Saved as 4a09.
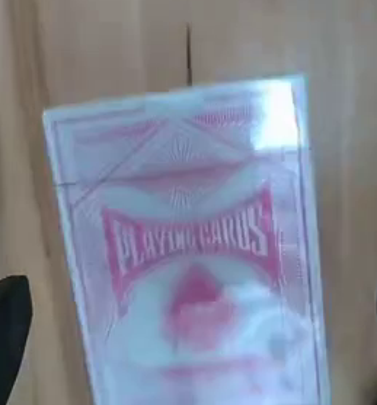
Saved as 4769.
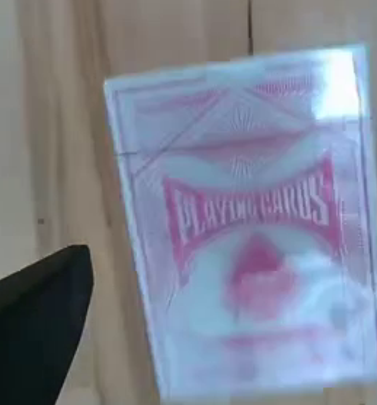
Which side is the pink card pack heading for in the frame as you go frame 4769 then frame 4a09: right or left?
Left.
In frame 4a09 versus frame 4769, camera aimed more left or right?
Right.
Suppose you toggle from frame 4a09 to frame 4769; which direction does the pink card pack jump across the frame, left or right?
Right.
